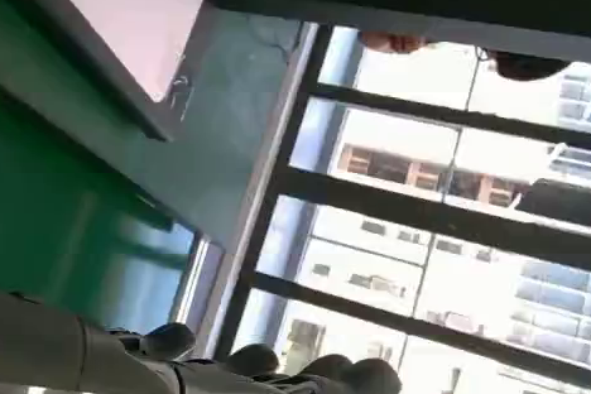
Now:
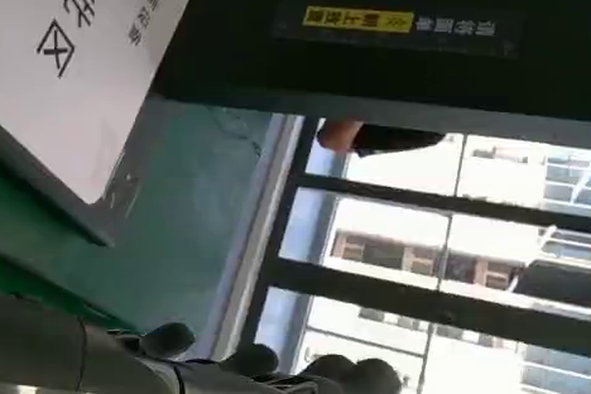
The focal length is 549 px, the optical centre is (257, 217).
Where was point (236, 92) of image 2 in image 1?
[283, 3]
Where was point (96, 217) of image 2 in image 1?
[160, 115]
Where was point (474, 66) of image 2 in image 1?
out of view
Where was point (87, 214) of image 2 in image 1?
[153, 111]
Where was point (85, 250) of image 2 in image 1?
[149, 145]
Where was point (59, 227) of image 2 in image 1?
[127, 124]
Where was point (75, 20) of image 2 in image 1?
out of view
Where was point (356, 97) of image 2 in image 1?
[396, 12]
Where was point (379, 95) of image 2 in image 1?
[417, 10]
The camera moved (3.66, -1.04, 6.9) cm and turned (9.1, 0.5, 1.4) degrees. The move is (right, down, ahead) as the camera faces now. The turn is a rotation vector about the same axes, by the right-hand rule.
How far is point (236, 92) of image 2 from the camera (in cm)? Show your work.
In image 1: (283, 3)
Lens distortion: small
Corrected for the turn = (283, 3) rotated by (-9.1, -0.5, -1.4) degrees = (273, 98)
Parallax in x = 273 - 236 = 37 px
Pixels from centre = 273 - 257 = 16 px
Depth = (focal length * move right - pixels from centre * move ahead) / parallax = (549 * 3.66 - 16 * 6.9) / 37 = (2009.34 - 110.4) / 37 = 1898.94 / 37 = 51.3 cm
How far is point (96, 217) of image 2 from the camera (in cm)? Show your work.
In image 1: (160, 115)
Lens distortion: small
Corrected for the turn = (160, 115) rotated by (-9.1, -0.5, -1.4) degrees = (155, 206)
Parallax in x = 155 - 96 = 59 px
Pixels from centre = 155 - 257 = -102 px
Depth = (focal length * move right - pixels from centre * move ahead) / parallax = (549 * 3.66 - (-102) * 6.9) / 59 = (2009.34 - (-703.8)) / 59 = 2713.14 / 59 = 46.0 cm
